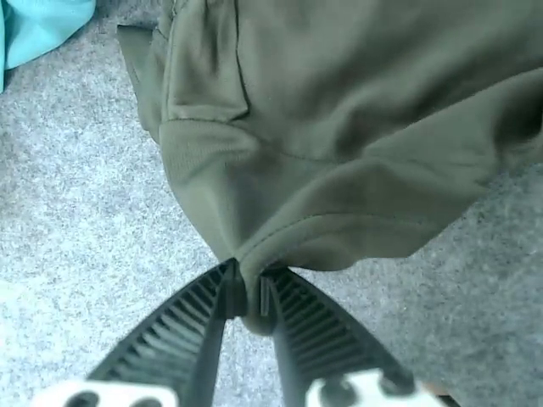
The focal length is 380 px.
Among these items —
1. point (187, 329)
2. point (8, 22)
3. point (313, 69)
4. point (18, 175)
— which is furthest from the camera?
point (18, 175)

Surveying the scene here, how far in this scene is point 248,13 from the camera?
177mm

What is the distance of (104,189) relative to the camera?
22.4cm

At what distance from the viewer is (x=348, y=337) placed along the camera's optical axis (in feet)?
0.304

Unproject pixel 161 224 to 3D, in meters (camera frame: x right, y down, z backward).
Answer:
(-0.063, 0.012, -0.223)

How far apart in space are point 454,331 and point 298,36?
174mm

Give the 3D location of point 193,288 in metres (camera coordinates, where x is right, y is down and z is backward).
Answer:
(-0.023, 0.025, -0.112)

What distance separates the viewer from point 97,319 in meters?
0.237

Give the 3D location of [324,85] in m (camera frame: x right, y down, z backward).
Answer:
(0.025, -0.054, -0.173)

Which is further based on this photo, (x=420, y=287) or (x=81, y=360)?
(x=81, y=360)

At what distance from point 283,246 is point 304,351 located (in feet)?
0.150

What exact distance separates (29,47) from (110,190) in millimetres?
85

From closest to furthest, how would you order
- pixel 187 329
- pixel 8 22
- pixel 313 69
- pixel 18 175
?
pixel 187 329 → pixel 313 69 → pixel 8 22 → pixel 18 175

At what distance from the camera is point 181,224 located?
0.726 feet

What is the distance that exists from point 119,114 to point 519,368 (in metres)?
0.263

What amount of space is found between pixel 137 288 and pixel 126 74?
4.88 inches

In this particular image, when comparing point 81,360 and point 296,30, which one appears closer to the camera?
point 296,30

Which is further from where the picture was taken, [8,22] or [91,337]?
[91,337]

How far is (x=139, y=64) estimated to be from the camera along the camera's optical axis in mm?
198

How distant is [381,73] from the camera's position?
17.1 centimetres

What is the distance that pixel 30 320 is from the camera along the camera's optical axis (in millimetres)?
243

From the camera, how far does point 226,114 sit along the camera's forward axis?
17.6 cm

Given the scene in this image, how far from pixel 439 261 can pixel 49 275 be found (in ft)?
0.753
